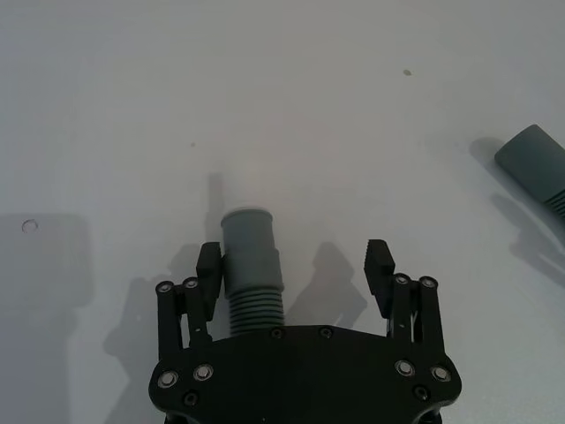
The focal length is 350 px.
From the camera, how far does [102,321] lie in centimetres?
14.8

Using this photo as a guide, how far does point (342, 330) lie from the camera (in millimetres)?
113

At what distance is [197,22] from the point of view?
21.9 centimetres

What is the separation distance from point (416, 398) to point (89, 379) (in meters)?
0.124

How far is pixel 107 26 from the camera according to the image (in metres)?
0.206

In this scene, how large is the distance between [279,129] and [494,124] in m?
0.156

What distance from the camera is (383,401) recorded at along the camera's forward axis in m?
0.090

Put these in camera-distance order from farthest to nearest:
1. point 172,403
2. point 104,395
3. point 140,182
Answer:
1. point 140,182
2. point 104,395
3. point 172,403

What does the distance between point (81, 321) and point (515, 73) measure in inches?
12.97

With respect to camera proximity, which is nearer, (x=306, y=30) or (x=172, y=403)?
(x=172, y=403)

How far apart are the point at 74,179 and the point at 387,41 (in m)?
0.222

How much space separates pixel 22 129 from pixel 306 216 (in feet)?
0.493

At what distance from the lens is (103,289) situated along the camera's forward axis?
15.3cm

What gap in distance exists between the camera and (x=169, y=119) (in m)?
0.188

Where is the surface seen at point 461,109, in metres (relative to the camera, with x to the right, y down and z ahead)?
(0.124, -0.072, 0.238)

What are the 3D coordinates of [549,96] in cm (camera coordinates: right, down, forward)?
(20.6, -9.0, 26.4)

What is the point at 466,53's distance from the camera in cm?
26.3

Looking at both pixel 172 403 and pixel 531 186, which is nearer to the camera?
pixel 172 403

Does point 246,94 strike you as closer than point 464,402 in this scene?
No

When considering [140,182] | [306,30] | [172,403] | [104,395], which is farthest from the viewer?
[306,30]

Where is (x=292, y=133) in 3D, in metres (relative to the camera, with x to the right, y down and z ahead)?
(0.006, -0.045, 0.200)

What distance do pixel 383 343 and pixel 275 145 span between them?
122 millimetres

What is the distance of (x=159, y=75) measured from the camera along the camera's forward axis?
0.648 ft
